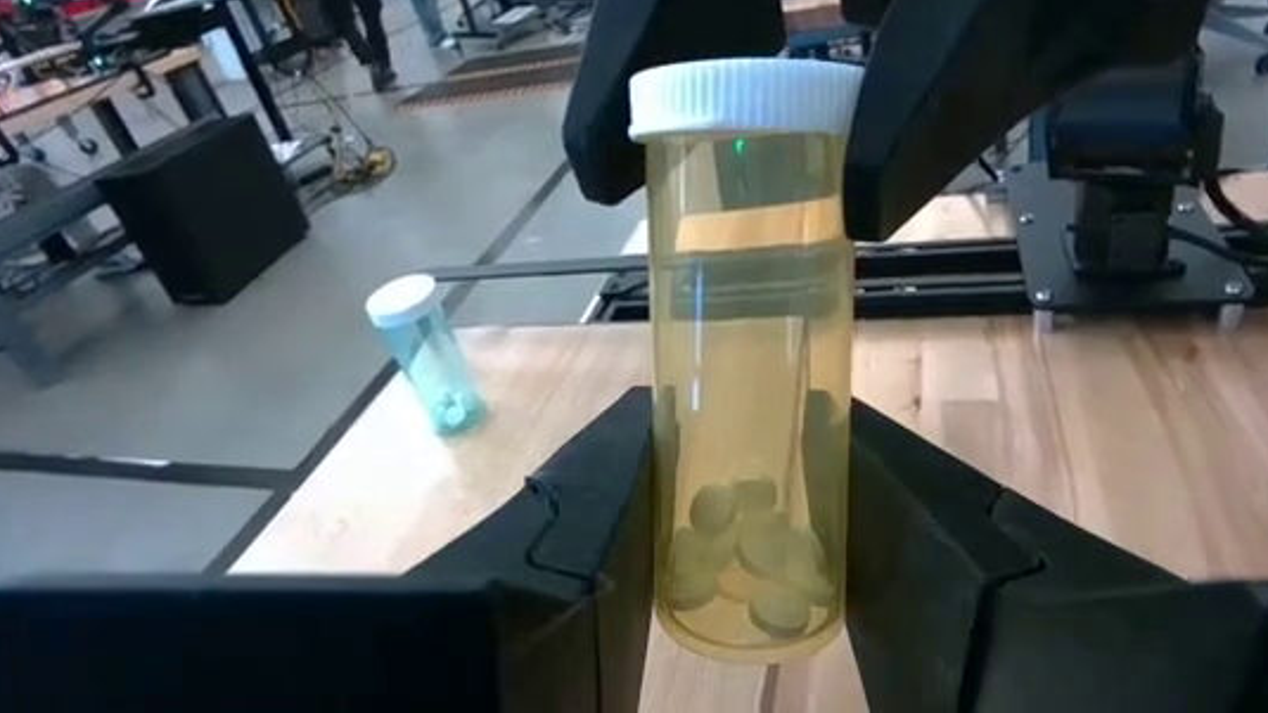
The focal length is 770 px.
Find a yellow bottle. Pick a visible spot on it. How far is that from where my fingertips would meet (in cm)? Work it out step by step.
Where the fingertips would meet: pixel (751, 427), depth ≈ 11.0 cm
Yellow bottle: pixel (740, 119), depth ≈ 7.7 cm
Ahead = object depth - fingertip depth = 7.7 - 11.0 = -3.3 cm
Right of the fingertips ≈ -0.4 cm
Down from the fingertips ≈ -3.7 cm
Straight-line distance = sqrt(ahead^2 + right^2 + down^2) = sqrt((-3.3)^2 + (-0.4)^2 + (-3.7)^2) = 5.0 cm
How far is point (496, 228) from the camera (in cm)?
299.0
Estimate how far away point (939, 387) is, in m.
0.48
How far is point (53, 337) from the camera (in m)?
3.01
